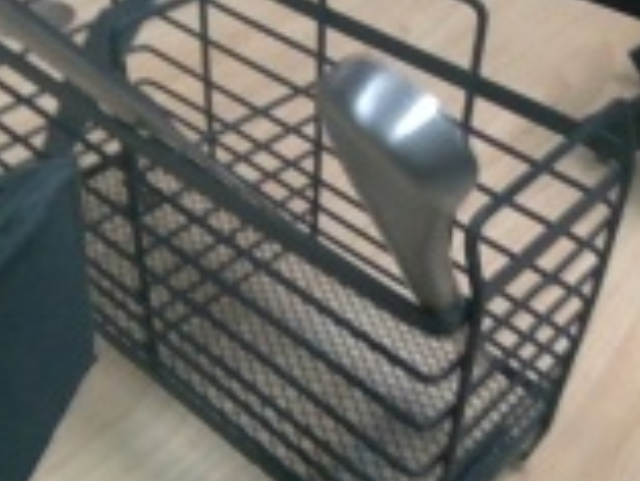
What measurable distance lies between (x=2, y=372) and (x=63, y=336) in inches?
0.53

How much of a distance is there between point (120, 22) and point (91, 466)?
148 mm

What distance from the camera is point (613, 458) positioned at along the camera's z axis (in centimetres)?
29.8

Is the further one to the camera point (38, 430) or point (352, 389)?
point (352, 389)

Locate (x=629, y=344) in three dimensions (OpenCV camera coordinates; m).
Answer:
(0.118, 0.039, 0.334)

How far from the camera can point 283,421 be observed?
0.304m

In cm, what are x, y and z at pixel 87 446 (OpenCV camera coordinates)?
(-7.7, 6.8, 30.0)

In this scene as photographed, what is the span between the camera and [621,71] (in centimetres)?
49.9

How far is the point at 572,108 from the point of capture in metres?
0.470

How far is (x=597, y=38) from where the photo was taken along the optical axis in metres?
0.525

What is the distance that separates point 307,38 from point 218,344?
0.796 feet

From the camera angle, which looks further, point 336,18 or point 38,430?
point 336,18

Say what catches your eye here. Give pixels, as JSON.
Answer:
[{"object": "thick silver handle", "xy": [397, 177]}, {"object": "basket", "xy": [303, 307]}]

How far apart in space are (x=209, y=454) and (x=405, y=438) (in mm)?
65

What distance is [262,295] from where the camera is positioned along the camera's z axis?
35.0 centimetres

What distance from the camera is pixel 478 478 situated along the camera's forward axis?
0.265 m

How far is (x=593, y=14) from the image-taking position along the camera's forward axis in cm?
54.6
